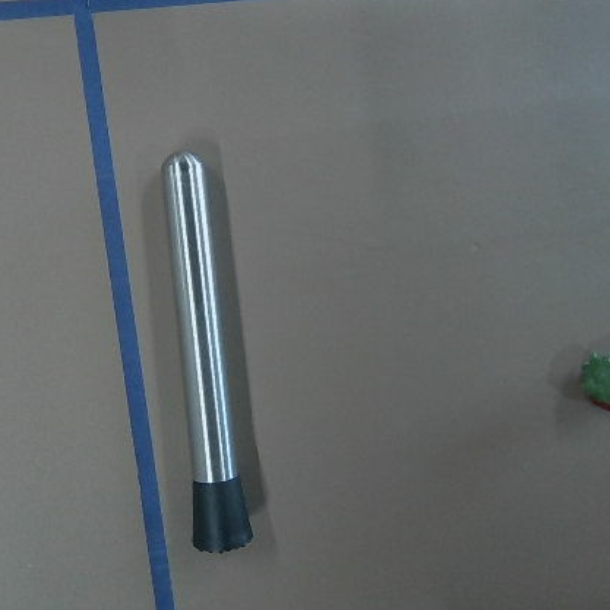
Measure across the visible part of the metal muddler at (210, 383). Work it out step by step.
Physical span: about 20.8 cm
Endpoints: (191, 154), (224, 551)
Span in the image = sqrt((224 - 191)^2 + (551 - 154)^2) = 398 px
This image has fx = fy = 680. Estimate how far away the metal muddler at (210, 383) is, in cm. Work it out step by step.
Depth = focal length * physical span / span in the image = 680 * 20.8 / 398 = 35.5 cm
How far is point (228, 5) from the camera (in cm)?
37.8
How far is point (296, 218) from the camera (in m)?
0.383
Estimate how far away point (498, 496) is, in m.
0.400
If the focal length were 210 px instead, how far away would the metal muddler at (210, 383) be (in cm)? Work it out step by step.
Depth = focal length * physical span / span in the image = 210 * 20.8 / 398 = 11.0 cm
